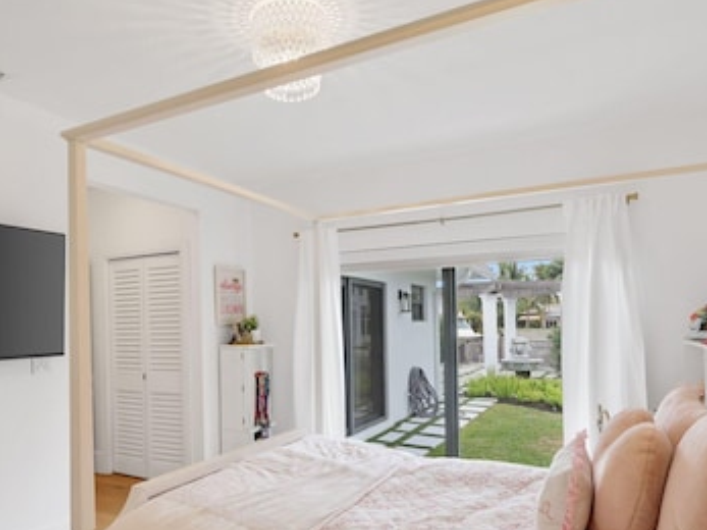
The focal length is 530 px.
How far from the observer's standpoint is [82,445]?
1531 millimetres

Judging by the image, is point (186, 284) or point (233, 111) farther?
point (186, 284)

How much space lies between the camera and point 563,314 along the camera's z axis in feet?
11.0

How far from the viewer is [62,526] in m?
2.81

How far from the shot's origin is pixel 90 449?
154 centimetres

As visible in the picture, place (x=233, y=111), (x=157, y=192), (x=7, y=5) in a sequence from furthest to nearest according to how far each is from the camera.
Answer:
(x=157, y=192) → (x=233, y=111) → (x=7, y=5)

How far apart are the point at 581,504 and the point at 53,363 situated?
9.00ft

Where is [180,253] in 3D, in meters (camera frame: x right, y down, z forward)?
(-1.39, -0.07, 4.20)

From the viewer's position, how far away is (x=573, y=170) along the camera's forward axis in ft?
11.5

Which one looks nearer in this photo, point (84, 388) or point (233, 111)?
point (84, 388)

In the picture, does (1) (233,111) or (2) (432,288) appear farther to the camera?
(2) (432,288)

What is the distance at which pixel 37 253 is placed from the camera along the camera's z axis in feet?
9.00

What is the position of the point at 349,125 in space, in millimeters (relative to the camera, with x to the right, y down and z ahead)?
(-37, -811, 3291)

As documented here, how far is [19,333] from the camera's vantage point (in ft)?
8.58

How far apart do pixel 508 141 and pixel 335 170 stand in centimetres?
127

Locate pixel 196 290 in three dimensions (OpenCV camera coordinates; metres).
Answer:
(-1.22, 0.21, 4.05)

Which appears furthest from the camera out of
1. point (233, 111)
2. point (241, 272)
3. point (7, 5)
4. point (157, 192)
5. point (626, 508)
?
point (241, 272)

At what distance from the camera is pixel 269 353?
4.39 m

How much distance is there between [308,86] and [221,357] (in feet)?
8.54

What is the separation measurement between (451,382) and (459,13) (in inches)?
119

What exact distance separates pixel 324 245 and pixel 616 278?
1.89m

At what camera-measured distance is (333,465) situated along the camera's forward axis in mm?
2160

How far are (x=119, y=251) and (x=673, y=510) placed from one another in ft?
14.4
